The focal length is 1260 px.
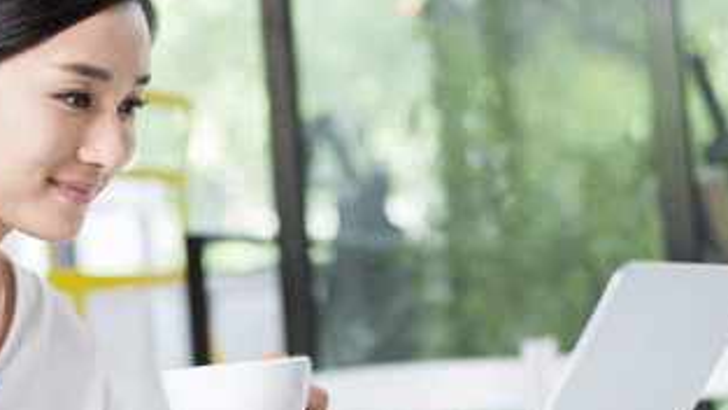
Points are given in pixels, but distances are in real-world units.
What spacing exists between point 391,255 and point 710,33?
3.22 feet

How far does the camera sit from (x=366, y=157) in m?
3.35

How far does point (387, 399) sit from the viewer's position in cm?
205

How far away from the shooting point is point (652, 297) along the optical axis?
2.03ft

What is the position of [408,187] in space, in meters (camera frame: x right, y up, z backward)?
(0.12, 0.05, -3.32)

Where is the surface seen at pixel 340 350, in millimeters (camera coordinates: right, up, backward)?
(-62, -386, -3315)

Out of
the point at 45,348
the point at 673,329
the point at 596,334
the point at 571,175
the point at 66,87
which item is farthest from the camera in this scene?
the point at 571,175

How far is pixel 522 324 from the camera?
3.20 meters

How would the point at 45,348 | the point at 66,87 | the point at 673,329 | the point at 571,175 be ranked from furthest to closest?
the point at 571,175 > the point at 45,348 > the point at 66,87 > the point at 673,329

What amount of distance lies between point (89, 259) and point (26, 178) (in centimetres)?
329

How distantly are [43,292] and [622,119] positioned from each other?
203 centimetres

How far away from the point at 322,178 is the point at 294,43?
0.37m

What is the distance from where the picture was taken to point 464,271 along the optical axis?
326 centimetres

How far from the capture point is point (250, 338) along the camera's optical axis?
138 inches

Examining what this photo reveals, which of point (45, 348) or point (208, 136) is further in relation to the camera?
point (208, 136)

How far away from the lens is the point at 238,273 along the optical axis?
3628 millimetres

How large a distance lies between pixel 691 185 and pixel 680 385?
231 centimetres

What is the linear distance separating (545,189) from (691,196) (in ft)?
1.22

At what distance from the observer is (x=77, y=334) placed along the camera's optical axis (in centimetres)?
133

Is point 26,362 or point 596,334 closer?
point 596,334

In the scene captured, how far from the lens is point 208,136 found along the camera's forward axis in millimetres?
3692

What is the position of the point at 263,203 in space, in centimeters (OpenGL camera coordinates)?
(-29, 0, -365)

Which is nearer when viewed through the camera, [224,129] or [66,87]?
[66,87]
